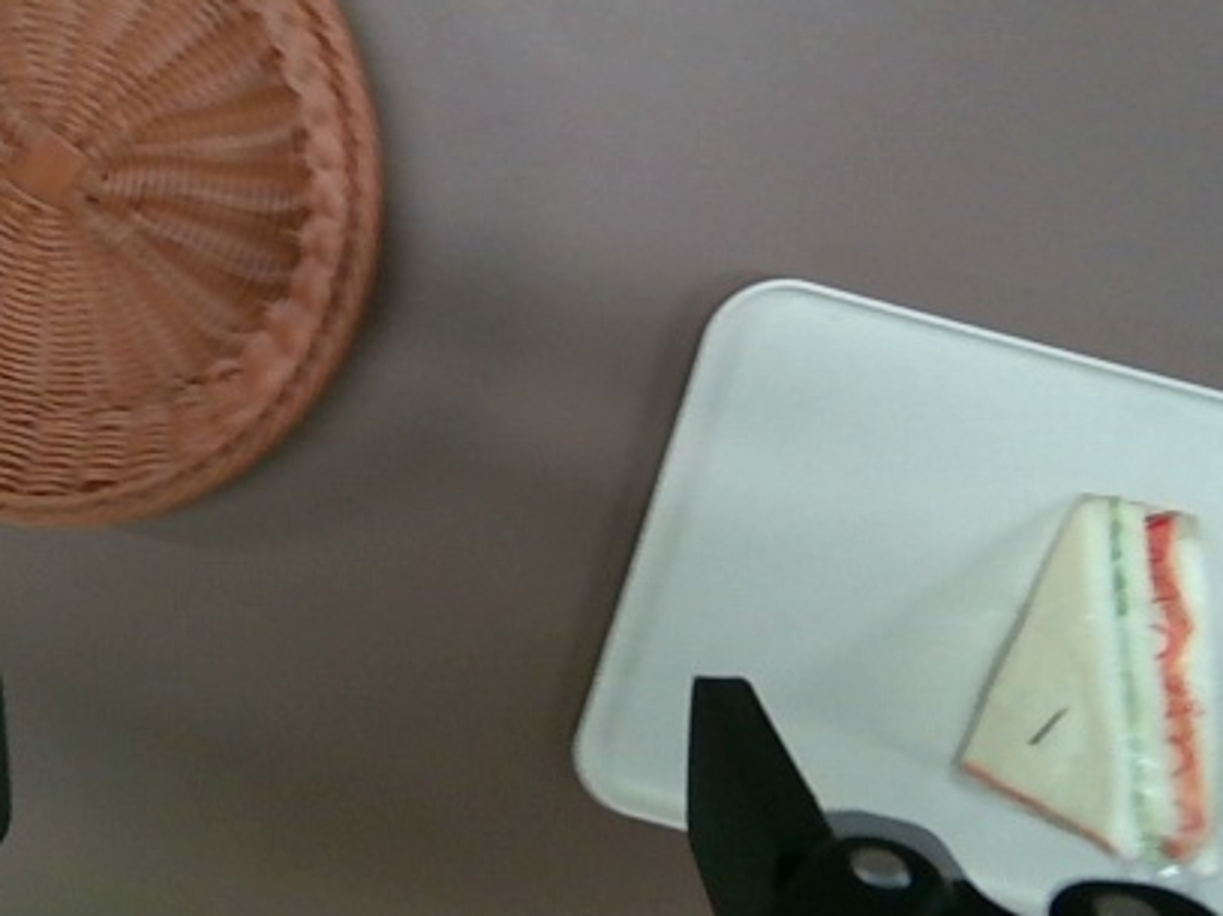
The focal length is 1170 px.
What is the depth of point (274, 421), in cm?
47.1
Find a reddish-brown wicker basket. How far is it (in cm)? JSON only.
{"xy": [34, 151], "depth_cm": 50.0}
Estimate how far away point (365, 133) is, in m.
0.440
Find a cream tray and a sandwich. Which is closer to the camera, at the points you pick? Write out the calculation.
Cream tray: at (830, 515), depth ≈ 51.2 cm
Sandwich: at (1110, 680), depth ≈ 46.3 cm
Comparison: 46.3 < 51.2
Closer: sandwich
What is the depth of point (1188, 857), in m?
0.427
